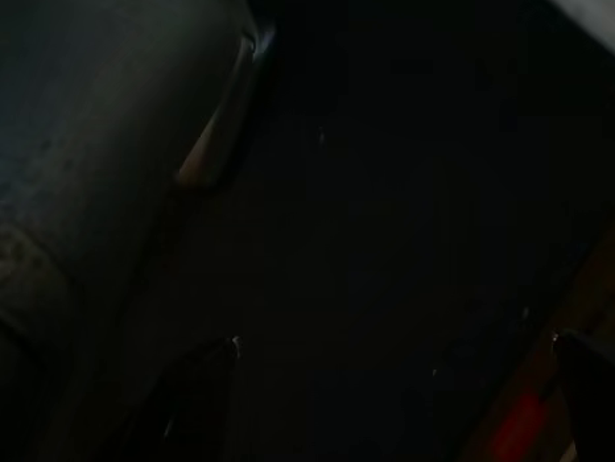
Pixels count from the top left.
(1) From the camera, how far is the spot at <481, 202>?
Solution: About 500 millimeters.
(2) I'm checking: the spot at <561, 0> further than 200 millimeters from the camera?
Solution: yep
(3) Could you work out the distance between the spot at <335, 335> and the spot at <502, 438>?
Solution: approx 199 millimeters
